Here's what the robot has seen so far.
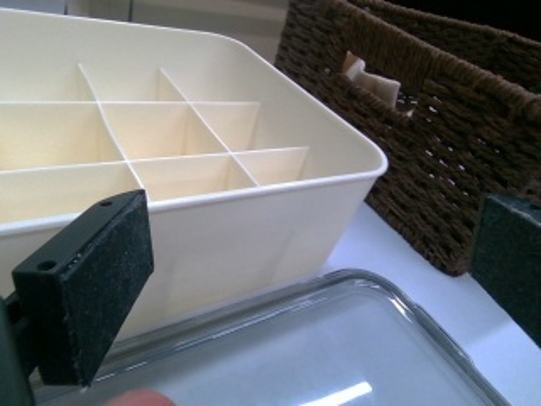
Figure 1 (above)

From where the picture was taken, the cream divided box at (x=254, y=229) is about 15 cm away.
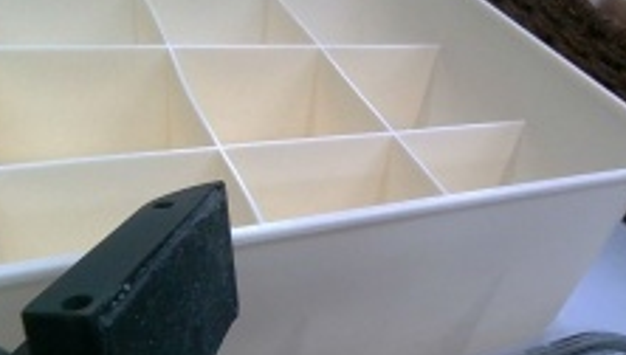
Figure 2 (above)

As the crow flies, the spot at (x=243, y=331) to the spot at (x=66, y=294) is 6 cm.
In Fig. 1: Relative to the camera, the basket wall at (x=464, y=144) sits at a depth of 22 cm.
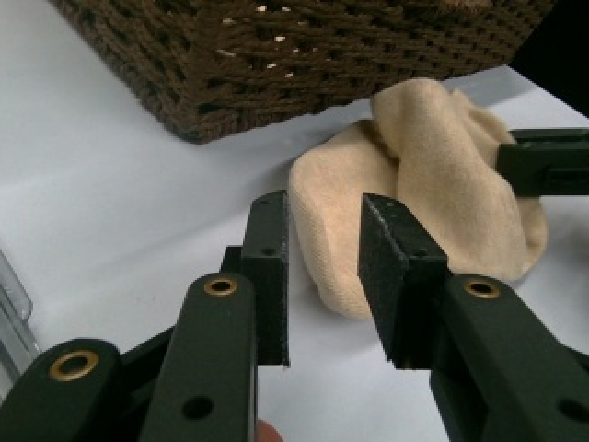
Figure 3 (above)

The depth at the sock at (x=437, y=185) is 16 cm.
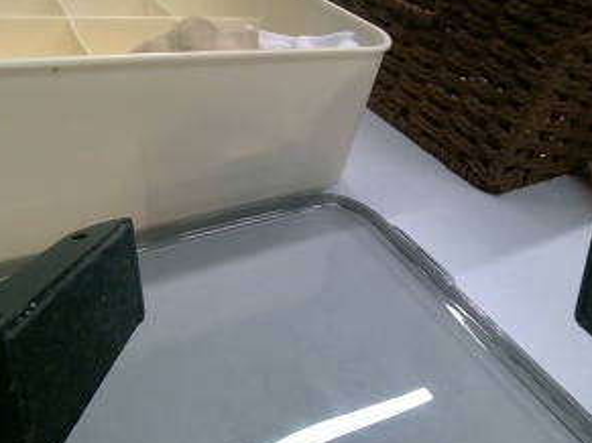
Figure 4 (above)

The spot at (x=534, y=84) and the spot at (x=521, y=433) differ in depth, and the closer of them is the spot at (x=521, y=433).
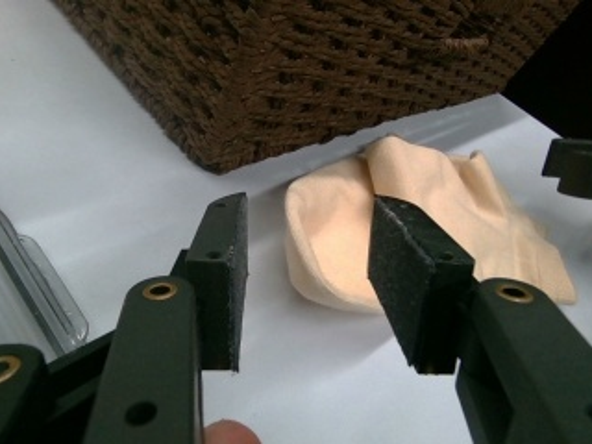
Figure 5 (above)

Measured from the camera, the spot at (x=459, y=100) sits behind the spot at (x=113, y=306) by 24 cm.
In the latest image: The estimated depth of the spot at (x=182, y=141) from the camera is 18 cm.
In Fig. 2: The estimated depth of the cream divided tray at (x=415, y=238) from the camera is 13 cm.
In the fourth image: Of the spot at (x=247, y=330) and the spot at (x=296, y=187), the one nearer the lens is the spot at (x=247, y=330).
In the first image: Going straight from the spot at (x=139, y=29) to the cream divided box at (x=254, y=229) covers 19 cm.
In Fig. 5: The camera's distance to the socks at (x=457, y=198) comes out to 22 cm.
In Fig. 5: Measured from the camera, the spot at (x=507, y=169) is 32 cm away.
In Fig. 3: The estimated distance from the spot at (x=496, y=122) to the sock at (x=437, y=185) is 5 cm.
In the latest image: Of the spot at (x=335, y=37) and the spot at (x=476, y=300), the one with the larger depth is the spot at (x=335, y=37).
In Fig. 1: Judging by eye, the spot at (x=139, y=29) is 26 cm from the camera.
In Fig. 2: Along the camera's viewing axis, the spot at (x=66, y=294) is 7 cm out.
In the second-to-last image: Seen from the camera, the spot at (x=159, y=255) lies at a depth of 18 cm.
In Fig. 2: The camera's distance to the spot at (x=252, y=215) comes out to 16 cm.
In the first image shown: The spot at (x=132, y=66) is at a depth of 27 cm.
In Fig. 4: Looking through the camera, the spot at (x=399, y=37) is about 28 cm away.
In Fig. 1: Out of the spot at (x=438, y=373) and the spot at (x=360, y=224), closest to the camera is the spot at (x=438, y=373).
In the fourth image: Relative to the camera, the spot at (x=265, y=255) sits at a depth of 19 cm.
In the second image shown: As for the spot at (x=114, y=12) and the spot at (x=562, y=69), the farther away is the spot at (x=114, y=12).
